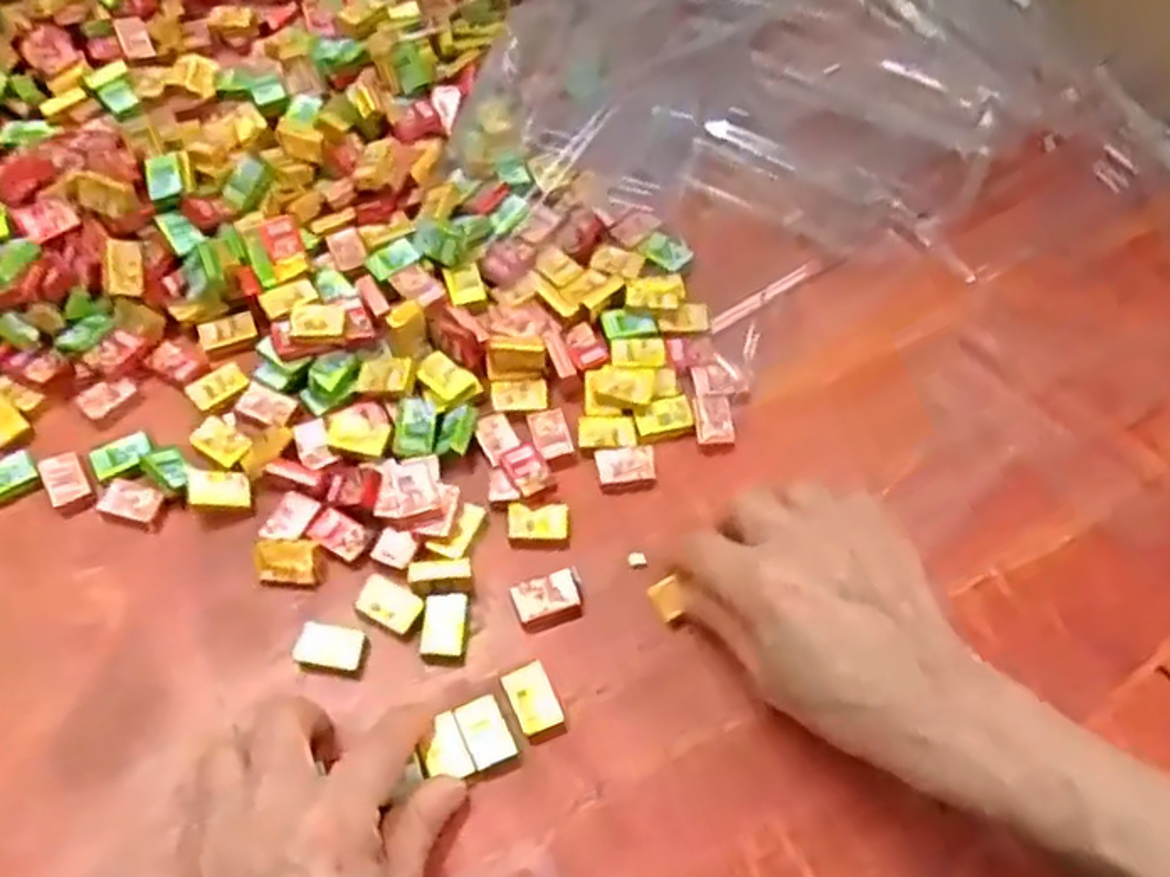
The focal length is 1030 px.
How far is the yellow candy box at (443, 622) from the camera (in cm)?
41.3
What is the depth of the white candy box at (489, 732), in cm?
39.1
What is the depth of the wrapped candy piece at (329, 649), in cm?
40.9
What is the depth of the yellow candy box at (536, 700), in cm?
39.7
